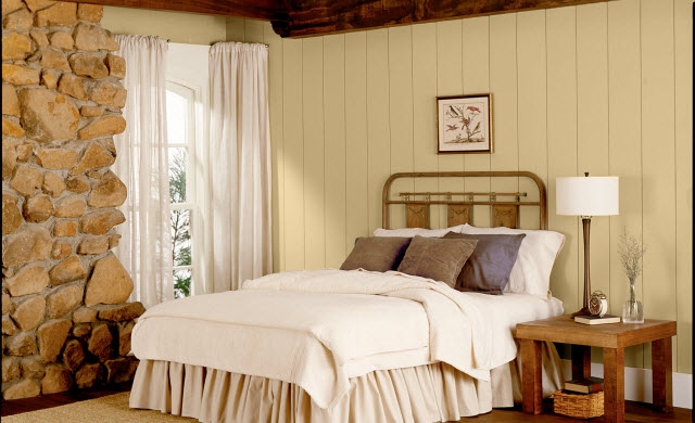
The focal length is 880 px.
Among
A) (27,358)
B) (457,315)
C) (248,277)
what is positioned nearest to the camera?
(457,315)

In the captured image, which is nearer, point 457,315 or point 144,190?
point 457,315

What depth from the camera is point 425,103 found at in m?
6.05

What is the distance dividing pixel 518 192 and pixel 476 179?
33cm

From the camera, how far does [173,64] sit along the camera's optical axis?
6.62 meters

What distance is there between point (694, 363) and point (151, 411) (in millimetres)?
3084

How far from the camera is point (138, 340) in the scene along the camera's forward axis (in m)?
4.83

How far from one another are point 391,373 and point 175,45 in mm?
3472

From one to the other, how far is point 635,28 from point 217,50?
320cm

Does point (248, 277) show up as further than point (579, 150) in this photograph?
Yes

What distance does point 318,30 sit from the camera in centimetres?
626

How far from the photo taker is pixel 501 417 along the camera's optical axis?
468cm

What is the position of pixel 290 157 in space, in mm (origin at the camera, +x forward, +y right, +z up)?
(6824, -442, 417)

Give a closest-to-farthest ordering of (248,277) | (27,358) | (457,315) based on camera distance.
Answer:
1. (457,315)
2. (27,358)
3. (248,277)

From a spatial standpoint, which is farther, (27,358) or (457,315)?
(27,358)

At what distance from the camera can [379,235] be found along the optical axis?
6027 millimetres

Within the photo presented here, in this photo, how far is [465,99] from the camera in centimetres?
581

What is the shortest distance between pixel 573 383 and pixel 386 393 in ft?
3.93

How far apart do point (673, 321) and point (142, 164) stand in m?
3.65

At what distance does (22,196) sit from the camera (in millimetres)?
5234

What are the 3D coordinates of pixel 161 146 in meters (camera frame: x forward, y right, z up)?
(6.35, -1.34, 0.47)

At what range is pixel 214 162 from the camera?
6875mm

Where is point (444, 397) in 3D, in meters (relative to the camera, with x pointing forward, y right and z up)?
(4.57, 0.51, -0.97)
